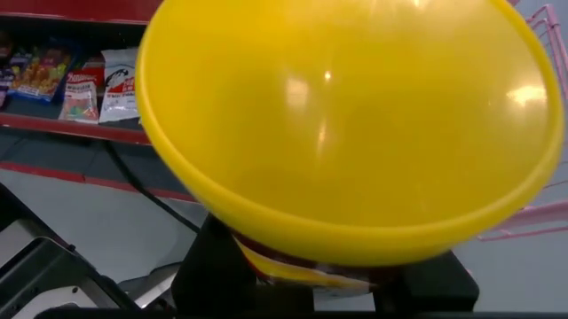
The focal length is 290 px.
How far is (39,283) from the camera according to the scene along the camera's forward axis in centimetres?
40.4

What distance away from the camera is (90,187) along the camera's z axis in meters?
1.246

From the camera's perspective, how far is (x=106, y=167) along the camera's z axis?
4.043 ft

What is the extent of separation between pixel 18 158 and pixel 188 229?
2.953 feet

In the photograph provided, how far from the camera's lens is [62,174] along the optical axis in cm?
126.2

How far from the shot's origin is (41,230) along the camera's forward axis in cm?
43.4

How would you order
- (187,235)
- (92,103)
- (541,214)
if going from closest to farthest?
(541,214), (92,103), (187,235)

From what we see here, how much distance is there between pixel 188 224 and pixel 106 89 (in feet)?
1.872

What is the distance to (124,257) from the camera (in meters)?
1.115

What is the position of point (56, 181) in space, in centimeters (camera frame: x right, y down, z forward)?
(-100.3, 9.0, 128.0)

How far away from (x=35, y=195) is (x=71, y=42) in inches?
29.84

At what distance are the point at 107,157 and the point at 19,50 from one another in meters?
0.471

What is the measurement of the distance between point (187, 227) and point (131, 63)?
0.625 metres

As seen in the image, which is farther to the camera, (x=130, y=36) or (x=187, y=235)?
(x=187, y=235)

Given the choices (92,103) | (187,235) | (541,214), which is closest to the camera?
(541,214)

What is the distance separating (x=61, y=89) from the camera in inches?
34.05

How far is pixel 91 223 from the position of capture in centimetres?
118.8

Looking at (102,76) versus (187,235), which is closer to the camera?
(102,76)

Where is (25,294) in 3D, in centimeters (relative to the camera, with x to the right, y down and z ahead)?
(-35.0, 18.2, 39.6)

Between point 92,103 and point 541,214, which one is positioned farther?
point 92,103

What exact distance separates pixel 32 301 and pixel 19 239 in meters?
0.092

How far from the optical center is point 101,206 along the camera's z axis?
1208mm

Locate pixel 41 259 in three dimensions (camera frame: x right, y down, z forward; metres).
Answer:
(-0.348, 0.142, 0.417)
